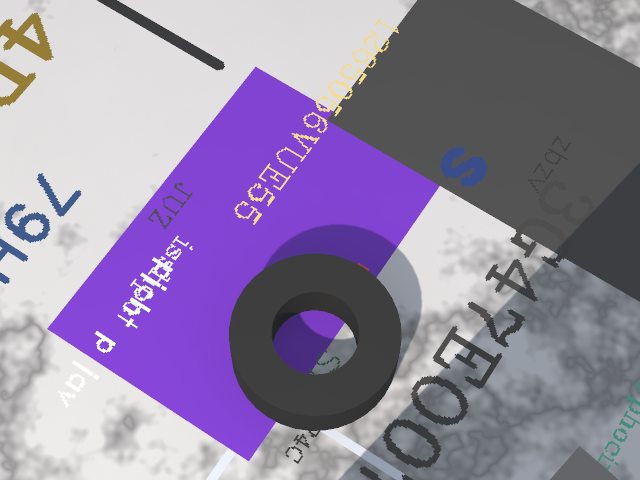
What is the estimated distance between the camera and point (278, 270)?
48.5 cm

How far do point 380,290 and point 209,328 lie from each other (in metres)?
0.067

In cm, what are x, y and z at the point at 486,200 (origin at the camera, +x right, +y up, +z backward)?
(6.6, 1.6, -51.9)

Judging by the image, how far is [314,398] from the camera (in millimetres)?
464

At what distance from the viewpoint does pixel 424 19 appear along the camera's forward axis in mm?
554

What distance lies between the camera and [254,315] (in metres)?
0.477

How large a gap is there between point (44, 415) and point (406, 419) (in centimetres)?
13.3

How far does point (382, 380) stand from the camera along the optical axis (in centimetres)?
46.8

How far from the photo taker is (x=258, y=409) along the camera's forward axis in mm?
481

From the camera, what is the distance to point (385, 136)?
531mm

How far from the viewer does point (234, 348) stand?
18.57 inches

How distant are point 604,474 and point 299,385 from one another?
182 millimetres

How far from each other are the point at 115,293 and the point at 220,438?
2.78 inches

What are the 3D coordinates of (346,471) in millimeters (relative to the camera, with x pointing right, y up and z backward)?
(10, -84, -473)

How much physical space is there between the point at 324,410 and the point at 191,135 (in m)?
0.134

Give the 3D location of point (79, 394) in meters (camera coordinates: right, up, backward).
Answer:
(-0.089, -0.057, -0.483)

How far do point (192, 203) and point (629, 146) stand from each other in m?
0.179

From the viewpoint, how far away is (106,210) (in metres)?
0.515
